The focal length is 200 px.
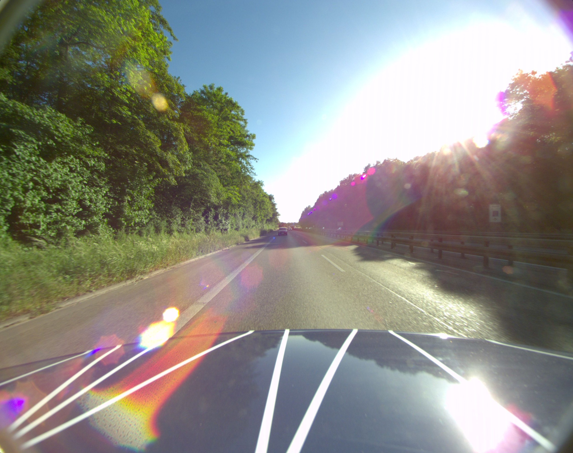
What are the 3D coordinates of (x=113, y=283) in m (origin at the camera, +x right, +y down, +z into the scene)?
(-5.02, 1.58, 5.80)

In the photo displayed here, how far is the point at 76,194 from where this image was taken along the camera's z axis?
8.29 m

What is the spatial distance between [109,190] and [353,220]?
235 ft

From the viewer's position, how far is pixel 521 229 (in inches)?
788

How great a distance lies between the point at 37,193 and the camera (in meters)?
6.87

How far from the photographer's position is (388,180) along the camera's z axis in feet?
141

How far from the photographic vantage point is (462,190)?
24565mm

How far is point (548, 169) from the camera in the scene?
58.0ft

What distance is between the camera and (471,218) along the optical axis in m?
25.4

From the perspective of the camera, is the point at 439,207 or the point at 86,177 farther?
the point at 439,207

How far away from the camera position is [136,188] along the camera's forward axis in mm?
10915

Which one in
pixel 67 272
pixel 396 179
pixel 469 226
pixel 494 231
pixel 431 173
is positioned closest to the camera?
pixel 67 272

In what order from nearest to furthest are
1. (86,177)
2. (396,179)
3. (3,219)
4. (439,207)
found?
1. (3,219)
2. (86,177)
3. (439,207)
4. (396,179)

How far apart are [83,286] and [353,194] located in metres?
62.9

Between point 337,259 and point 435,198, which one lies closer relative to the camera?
point 337,259

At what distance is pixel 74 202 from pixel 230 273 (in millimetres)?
7030

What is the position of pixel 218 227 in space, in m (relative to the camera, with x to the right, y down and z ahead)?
(-8.22, -0.09, 24.05)

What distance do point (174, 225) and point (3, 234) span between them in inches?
362

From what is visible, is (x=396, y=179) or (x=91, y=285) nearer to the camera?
(x=91, y=285)

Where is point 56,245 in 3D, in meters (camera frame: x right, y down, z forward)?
(-8.72, 0.63, 7.58)

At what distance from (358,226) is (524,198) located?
1822 inches

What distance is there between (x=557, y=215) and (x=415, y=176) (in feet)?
90.9

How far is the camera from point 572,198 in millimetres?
16797
